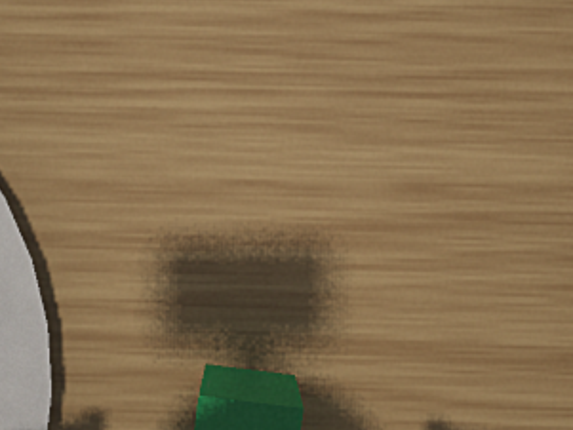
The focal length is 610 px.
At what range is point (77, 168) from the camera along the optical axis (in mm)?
207

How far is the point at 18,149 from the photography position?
205 mm

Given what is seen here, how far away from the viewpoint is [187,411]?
0.214 meters

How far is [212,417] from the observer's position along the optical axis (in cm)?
18.3

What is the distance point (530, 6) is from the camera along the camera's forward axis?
0.706ft

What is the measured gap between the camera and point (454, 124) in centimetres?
21.6

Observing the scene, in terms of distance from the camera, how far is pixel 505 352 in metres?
0.221

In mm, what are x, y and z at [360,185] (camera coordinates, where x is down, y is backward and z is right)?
(-10, -214, 26)

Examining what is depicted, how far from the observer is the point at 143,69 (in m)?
0.207

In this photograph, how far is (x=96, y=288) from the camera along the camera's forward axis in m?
0.210

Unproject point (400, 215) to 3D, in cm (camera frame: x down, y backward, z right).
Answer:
(0.0, -21.6, 4.0)

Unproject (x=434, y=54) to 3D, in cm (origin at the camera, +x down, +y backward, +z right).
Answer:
(-5.6, -21.4, 5.1)
